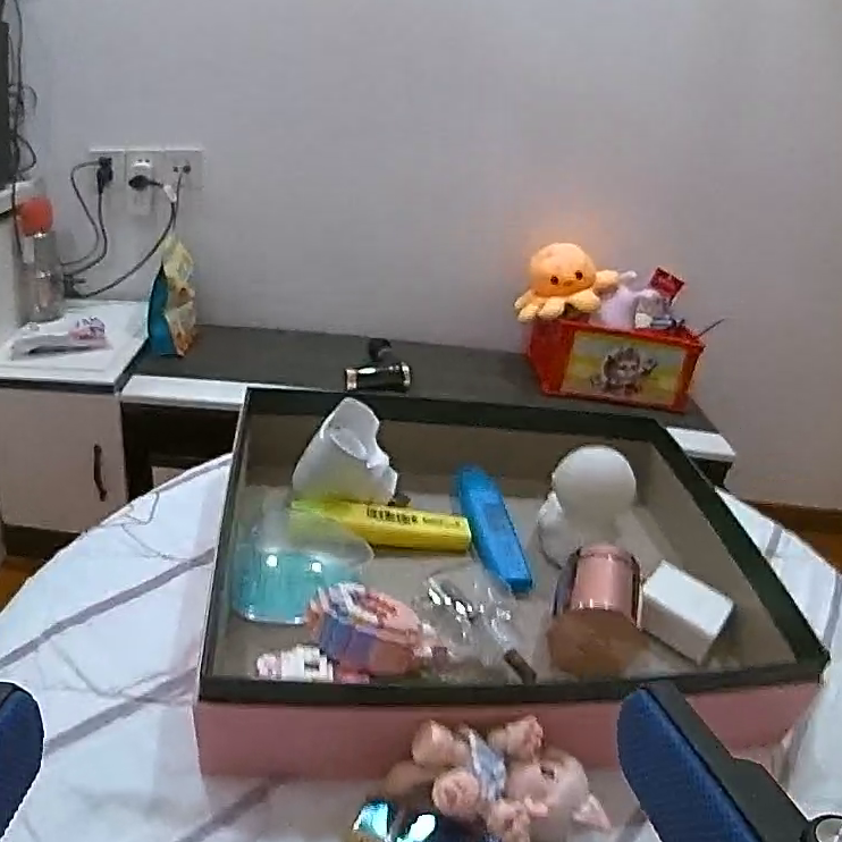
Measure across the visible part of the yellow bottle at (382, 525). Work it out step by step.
Physical size ≈ 8.4 cm
Edge pixels: (324, 518), (470, 537)
Apparent size = √((470 − 324)² + (537 − 518)²) = 147 px
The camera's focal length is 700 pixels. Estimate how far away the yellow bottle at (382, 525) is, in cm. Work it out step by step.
Depth = focal length × physical size ÷ apparent size = 700 × 8.4 ÷ 147 = 40.0 cm
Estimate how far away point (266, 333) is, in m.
1.505
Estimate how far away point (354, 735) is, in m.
0.252
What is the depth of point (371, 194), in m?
1.364
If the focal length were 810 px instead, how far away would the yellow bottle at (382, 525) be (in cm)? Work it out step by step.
Depth = focal length × physical size ÷ apparent size = 810 × 8.4 ÷ 147 = 46.3 cm
